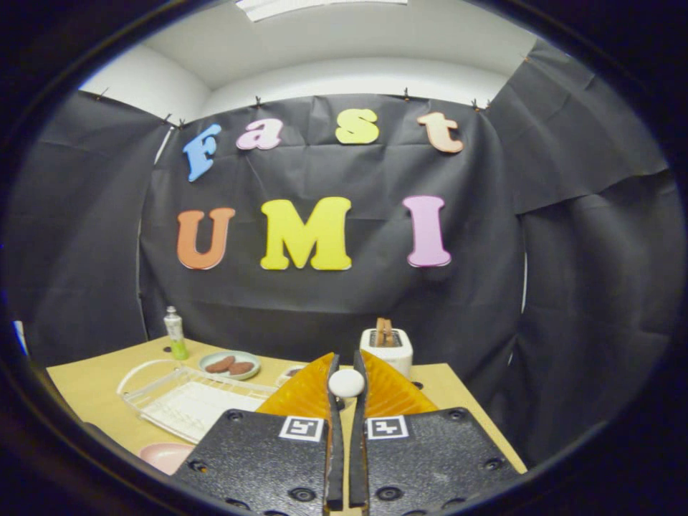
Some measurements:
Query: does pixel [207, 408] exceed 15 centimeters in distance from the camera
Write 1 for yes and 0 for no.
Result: 1
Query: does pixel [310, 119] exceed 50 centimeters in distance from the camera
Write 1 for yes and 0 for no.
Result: 1
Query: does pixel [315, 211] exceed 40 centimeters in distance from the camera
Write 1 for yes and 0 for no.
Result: 1
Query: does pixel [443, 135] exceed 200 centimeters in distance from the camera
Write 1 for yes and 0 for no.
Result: 0
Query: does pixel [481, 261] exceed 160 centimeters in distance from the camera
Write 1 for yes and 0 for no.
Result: 0
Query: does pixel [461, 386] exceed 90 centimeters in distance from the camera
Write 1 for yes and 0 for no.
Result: 0
